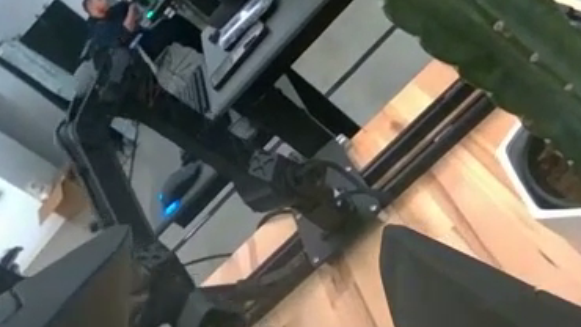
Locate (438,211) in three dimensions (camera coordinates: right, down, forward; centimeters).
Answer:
(17.5, 5.8, 64.7)

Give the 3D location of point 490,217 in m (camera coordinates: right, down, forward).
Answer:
(0.213, 0.059, 0.589)

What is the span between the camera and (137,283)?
48.1 centimetres

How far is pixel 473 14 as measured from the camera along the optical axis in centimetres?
30.8

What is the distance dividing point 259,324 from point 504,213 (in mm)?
378

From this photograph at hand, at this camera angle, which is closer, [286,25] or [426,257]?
[426,257]

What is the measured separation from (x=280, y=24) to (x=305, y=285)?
527 millimetres

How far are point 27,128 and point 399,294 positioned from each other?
5981mm

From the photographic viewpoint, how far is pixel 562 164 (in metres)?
0.408

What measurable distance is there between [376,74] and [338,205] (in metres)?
2.117

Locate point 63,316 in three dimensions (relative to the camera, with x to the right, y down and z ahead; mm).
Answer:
(-30, 20, 63)

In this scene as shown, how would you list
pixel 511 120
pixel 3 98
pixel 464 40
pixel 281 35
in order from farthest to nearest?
1. pixel 3 98
2. pixel 281 35
3. pixel 511 120
4. pixel 464 40

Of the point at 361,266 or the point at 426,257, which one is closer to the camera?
the point at 426,257

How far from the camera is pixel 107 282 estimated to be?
0.081 metres

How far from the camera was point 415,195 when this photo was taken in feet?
2.268

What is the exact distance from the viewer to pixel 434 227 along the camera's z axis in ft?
2.093

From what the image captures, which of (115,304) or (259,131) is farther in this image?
(259,131)

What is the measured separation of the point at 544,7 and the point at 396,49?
2.511 meters

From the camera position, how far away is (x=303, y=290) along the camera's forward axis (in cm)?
73.9

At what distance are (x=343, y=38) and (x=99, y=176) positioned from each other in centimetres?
291.5

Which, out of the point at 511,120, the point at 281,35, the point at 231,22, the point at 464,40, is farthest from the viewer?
the point at 231,22

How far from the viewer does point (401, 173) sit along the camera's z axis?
0.713 meters

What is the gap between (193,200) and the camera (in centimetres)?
108.7
